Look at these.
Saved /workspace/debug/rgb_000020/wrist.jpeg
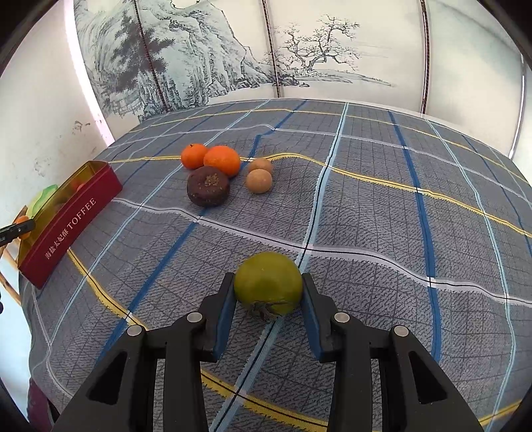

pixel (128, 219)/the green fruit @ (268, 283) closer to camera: the green fruit @ (268, 283)
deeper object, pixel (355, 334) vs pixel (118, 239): pixel (118, 239)
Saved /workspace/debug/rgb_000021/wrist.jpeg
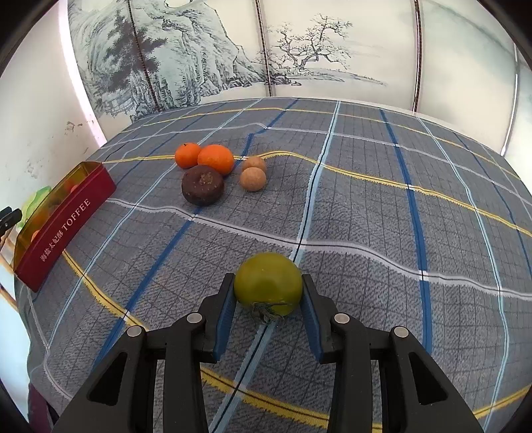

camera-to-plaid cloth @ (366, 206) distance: 0.171 m
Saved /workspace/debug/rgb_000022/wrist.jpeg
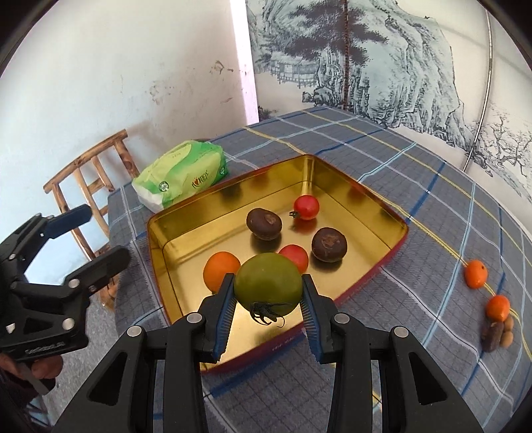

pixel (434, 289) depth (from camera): 0.173 m
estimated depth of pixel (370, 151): 0.387 m
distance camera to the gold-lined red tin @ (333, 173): 0.256 m
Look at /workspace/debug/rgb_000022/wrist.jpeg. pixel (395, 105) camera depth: 0.500 m
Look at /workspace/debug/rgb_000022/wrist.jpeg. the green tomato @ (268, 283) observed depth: 0.100 m
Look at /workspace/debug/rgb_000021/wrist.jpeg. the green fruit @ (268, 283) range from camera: 0.100 m
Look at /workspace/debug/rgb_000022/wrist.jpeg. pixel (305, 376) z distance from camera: 0.138 m
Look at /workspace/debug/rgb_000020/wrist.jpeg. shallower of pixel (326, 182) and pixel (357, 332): pixel (357, 332)
